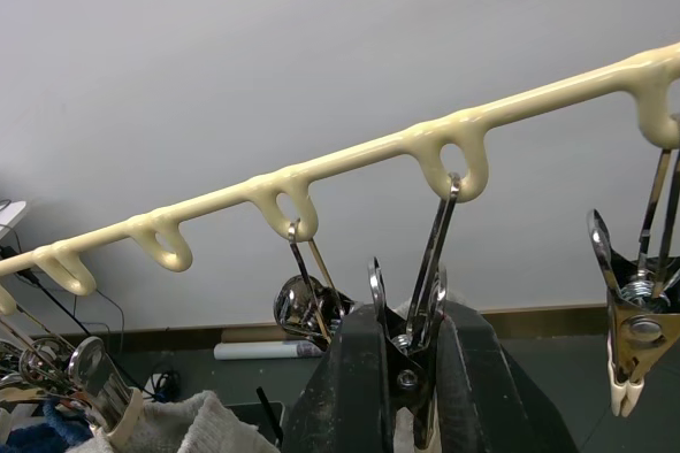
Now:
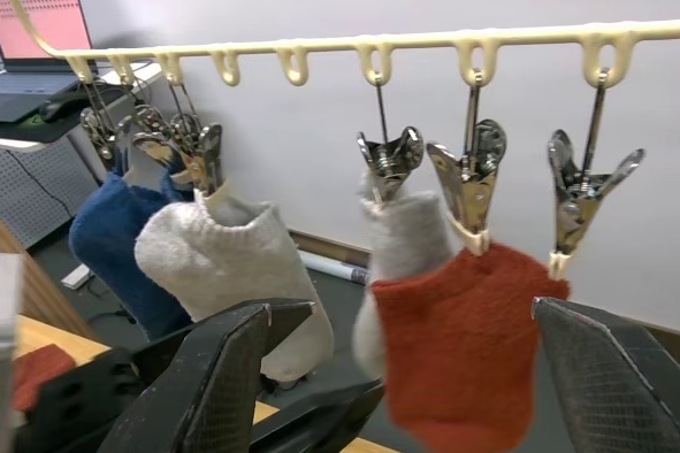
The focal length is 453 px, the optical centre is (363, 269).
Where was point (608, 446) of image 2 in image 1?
on the gripper
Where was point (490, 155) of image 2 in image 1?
moved
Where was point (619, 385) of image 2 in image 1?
on the gripper
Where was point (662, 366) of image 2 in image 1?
on the gripper
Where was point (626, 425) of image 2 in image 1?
on the gripper
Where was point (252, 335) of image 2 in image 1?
on the gripper
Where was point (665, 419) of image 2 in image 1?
on the gripper
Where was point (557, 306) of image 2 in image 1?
on the gripper
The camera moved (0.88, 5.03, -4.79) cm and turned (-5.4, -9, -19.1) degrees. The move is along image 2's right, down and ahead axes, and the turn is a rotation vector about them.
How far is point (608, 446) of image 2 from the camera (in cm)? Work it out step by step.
Match in image 1: it moves with the camera, so can't triangulate
Depth by eye ~ 7.4 cm
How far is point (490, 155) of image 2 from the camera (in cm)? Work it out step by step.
Match in image 1: it moved, so can't triangulate
Depth by eye ~ 17.9 cm
